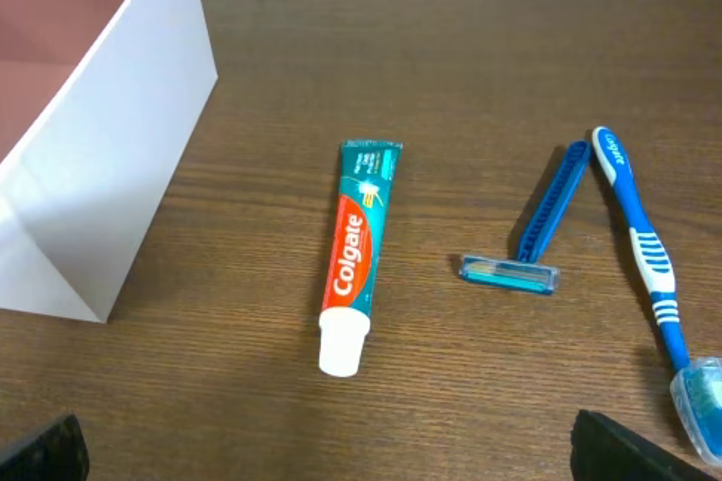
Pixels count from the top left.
Adding atmospheric haze in post, where far objects fade toward gray, which of the blue toothbrush seen at (712,394) or the toothpaste tube seen at (369,156) would keep more of its original color?
a) the blue toothbrush
b) the toothpaste tube
a)

To shift the view from the blue toothbrush seen at (712,394) toward the toothpaste tube seen at (369,156), should the camera pan left or right?
a) right
b) left
b)

To slide the blue toothbrush seen at (712,394) toward the toothpaste tube seen at (369,156), which way do I push it, right or left, from the camera's view?
a) left
b) right
a)

Using a depth slice that isolates whichever of the toothpaste tube seen at (369,156) and the blue toothbrush seen at (712,394) is nearer, would the slice exclude the blue toothbrush seen at (712,394)?
a) yes
b) no
b)

